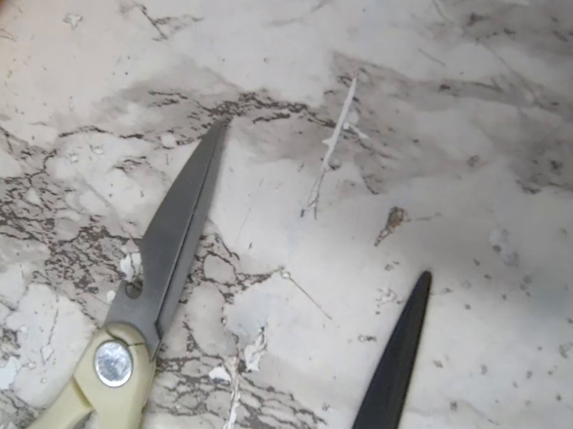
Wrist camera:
From where the picture was taken, the surface at [215, 343] is about 17.6 cm away.
Straight-line distance, the surface at [355, 414] to the surface at [185, 45]: 12.9 cm.
In this image, the depth of the surface at [185, 45] is roughly 18.2 cm.
In camera coordinates, the surface at [550, 274] has a depth of 16.0 cm.
Judging by eye, the surface at [181, 336] is 17.8 cm from the camera.
In the real scene, the surface at [419, 51] and the surface at [215, 343] are separated by 11.1 cm, point to point.
Between the surface at [62, 21] and the surface at [550, 274], the distance is 18.6 cm.
